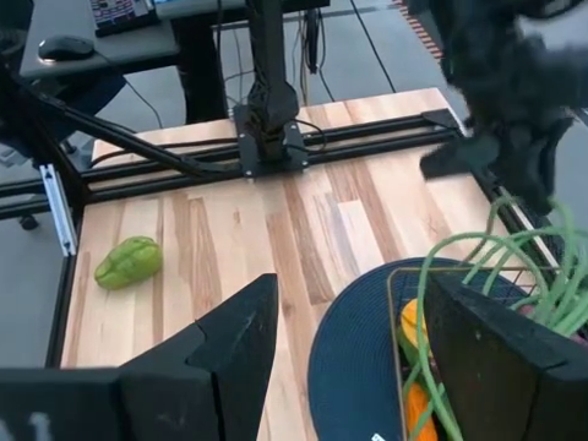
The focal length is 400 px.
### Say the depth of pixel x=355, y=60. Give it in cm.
242.0

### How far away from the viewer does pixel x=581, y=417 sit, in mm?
50

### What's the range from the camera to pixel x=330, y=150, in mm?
796

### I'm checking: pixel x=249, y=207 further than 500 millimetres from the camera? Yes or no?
yes

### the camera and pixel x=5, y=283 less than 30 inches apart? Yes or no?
no

